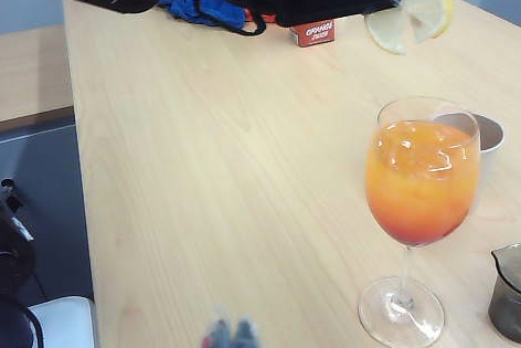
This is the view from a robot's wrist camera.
(1) The lemon slice at <425, 6> closer than 0.6 metres to the fingertips? Reply YES or NO.
Solution: YES.
